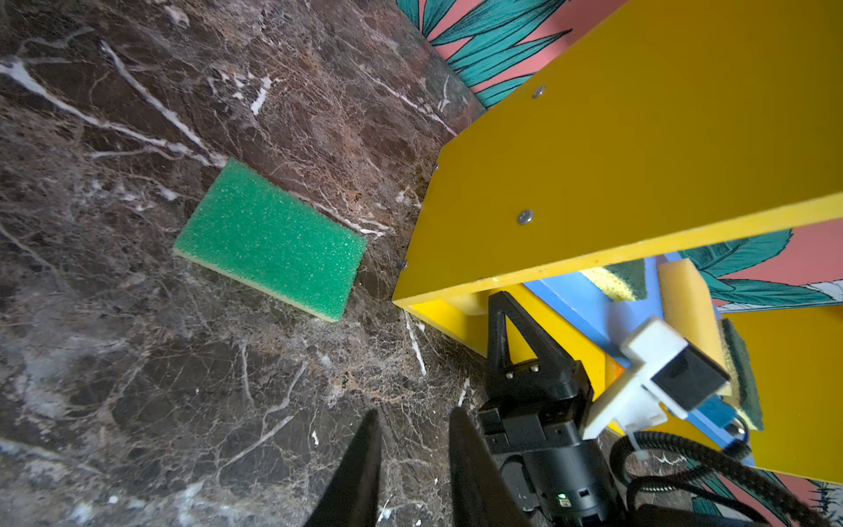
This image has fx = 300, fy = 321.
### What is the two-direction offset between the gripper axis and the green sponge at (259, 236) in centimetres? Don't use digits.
ten centimetres to the left and one centimetre up

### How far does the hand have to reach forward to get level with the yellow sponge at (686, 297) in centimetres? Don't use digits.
eighteen centimetres

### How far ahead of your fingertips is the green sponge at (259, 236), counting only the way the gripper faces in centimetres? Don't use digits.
thirteen centimetres

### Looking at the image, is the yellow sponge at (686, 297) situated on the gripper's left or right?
right

